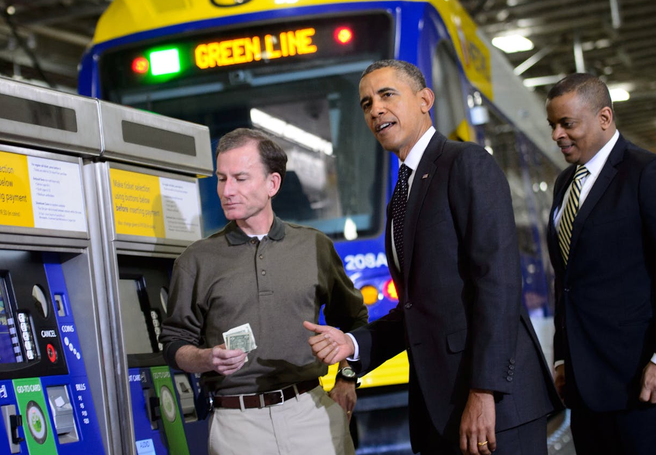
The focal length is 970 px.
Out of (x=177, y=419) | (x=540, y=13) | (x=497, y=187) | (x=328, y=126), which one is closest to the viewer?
(x=497, y=187)

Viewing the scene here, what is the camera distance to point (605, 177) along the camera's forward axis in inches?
126

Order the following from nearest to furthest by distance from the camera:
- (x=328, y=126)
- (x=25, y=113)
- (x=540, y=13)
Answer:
(x=25, y=113), (x=328, y=126), (x=540, y=13)

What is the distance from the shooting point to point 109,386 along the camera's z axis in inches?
131

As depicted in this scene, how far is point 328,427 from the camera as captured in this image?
3.12m

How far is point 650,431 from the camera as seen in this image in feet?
9.93

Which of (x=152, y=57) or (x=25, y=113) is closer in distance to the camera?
(x=25, y=113)

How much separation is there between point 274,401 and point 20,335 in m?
0.86

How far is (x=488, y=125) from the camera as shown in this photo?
299 inches

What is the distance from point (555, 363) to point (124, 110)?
6.03 feet

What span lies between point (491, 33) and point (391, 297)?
34.9 feet

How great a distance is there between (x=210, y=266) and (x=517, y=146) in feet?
20.6

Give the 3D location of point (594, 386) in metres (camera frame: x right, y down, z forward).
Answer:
(0.86, 0.52, 3.12)

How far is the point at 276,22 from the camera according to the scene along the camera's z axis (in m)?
6.22

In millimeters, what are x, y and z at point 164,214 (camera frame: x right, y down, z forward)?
(-649, -52, 3836)

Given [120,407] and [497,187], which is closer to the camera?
[497,187]

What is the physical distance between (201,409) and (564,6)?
1271cm

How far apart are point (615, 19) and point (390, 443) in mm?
8842

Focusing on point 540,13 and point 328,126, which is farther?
point 540,13

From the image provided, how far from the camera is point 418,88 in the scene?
285 cm

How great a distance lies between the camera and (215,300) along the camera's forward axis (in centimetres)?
312

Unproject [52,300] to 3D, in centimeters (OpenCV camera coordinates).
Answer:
(-93, 25, 326)

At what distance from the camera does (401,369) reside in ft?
18.6
